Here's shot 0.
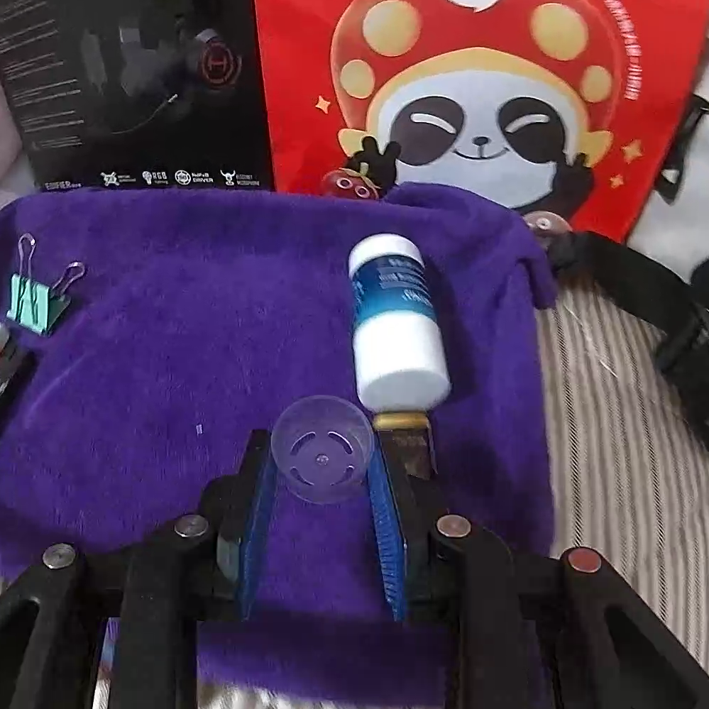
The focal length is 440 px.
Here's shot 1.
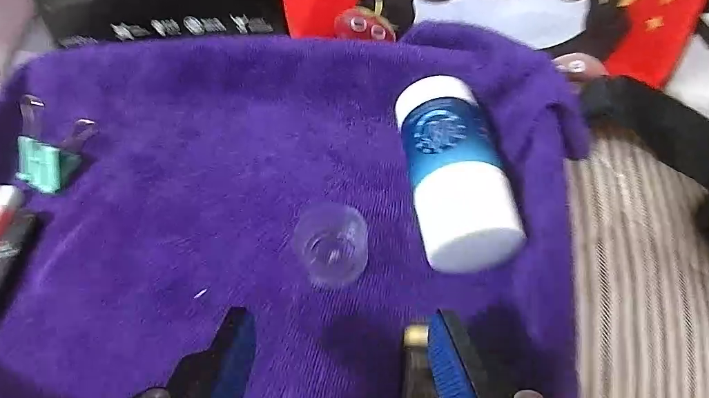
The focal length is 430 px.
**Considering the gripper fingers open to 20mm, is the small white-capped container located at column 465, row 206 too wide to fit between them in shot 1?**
yes

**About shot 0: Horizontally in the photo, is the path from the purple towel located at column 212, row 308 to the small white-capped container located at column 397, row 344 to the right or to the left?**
right

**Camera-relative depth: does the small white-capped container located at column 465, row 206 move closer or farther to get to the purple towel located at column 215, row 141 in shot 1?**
farther

